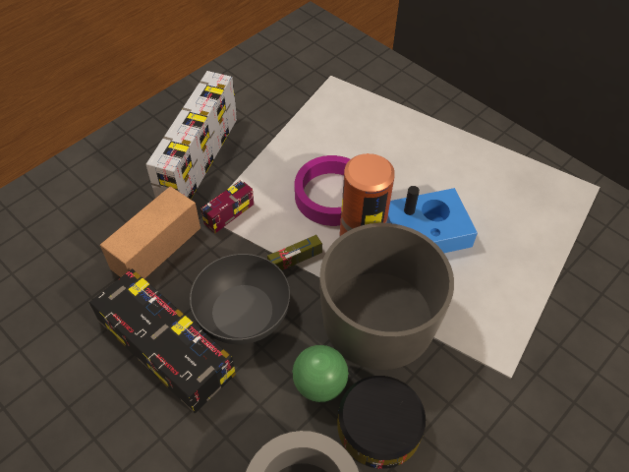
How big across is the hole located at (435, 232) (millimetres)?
approx. 12 mm

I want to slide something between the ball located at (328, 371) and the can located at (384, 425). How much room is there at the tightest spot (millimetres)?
approx. 5 mm

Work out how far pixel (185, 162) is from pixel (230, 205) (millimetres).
approx. 74 mm

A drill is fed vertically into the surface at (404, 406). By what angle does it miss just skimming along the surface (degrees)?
approx. 90°

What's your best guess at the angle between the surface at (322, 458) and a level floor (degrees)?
approx. 89°

